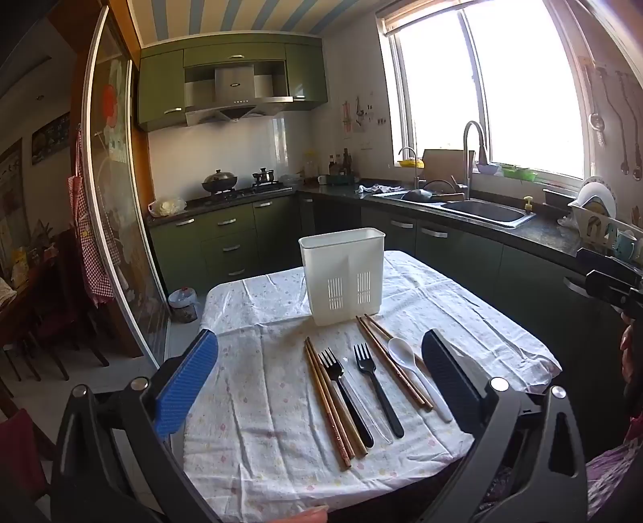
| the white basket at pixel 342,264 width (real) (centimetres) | 13.9 |
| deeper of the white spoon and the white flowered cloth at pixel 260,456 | white spoon |
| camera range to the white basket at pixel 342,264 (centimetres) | 41.1 |
